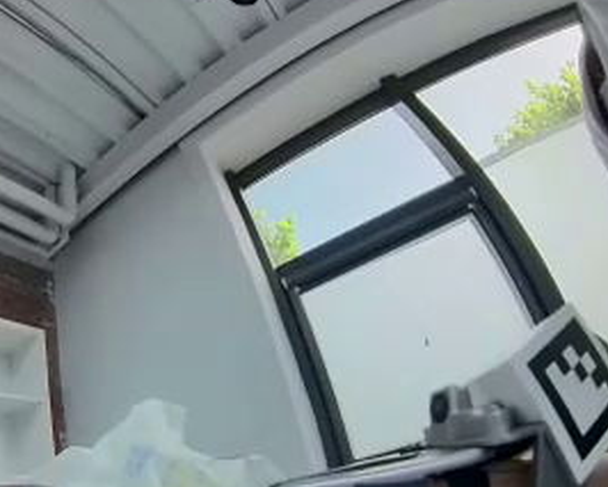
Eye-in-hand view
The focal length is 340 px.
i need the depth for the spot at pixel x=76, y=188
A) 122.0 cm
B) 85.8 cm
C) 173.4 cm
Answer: C
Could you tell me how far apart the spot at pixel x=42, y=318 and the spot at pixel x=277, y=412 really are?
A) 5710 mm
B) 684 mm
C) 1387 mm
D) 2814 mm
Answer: C
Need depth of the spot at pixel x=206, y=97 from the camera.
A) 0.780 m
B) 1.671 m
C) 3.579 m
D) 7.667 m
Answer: B
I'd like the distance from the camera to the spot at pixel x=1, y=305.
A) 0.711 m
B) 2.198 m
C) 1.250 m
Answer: C
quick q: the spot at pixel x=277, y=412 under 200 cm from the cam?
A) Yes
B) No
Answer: A
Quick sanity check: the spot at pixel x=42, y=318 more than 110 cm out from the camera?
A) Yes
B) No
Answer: A
